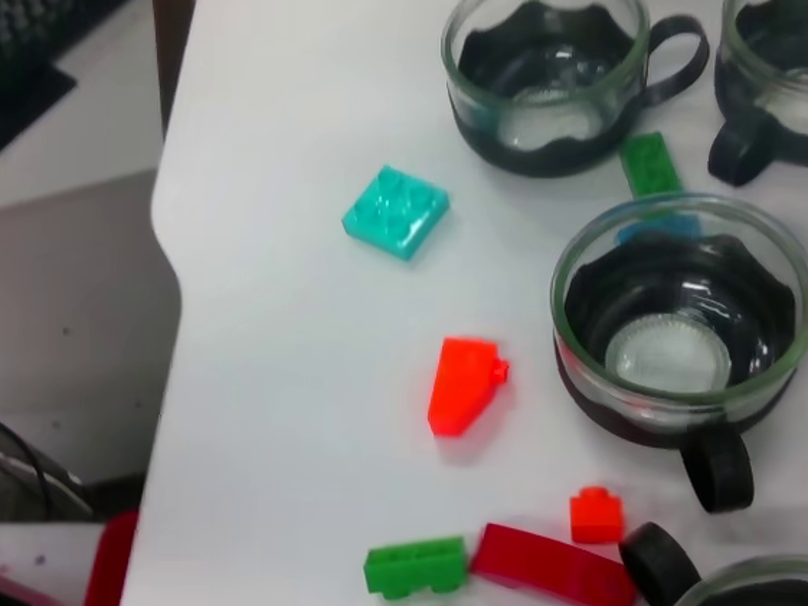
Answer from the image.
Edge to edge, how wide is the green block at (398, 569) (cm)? 1.5 cm.
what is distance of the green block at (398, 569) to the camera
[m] 0.266 m.
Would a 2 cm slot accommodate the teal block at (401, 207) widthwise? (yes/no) No.
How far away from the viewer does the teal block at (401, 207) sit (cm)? 34.2 cm.
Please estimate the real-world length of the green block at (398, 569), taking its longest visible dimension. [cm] 3.2 cm.
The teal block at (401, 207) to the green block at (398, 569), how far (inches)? 5.7 in.
